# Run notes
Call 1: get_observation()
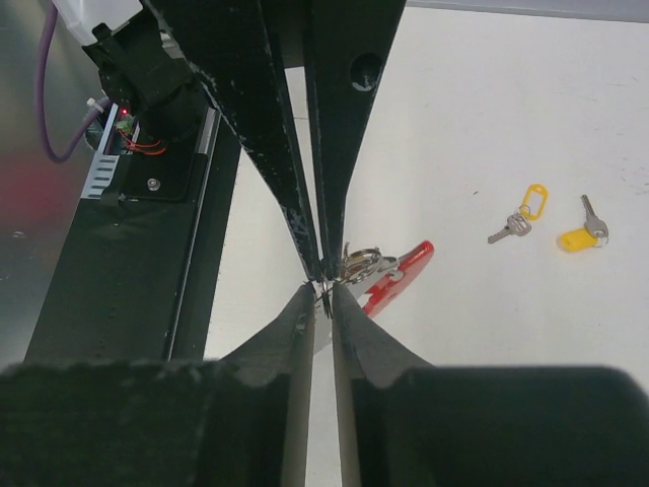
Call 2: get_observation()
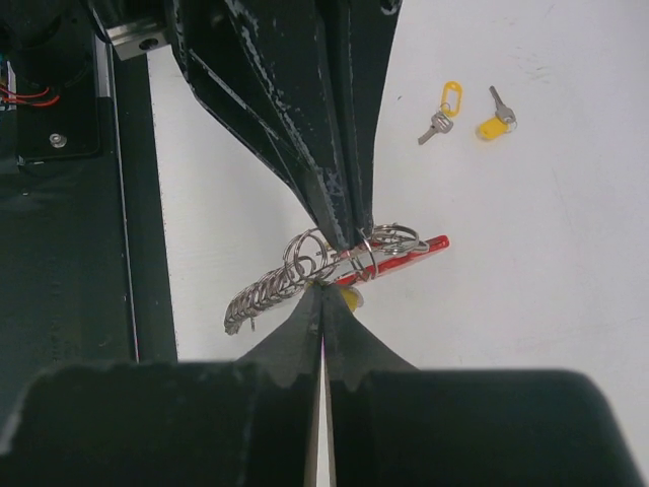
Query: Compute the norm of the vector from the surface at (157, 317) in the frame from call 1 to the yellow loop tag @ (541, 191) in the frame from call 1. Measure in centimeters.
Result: 43.6cm.
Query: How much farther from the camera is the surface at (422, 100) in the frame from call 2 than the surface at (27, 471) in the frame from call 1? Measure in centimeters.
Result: 43.3cm.
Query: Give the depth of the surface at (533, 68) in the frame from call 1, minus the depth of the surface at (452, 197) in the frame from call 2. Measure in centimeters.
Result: 7.6cm.
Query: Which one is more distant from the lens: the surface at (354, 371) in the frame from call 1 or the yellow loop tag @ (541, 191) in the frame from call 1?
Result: The yellow loop tag @ (541, 191) in the frame from call 1.
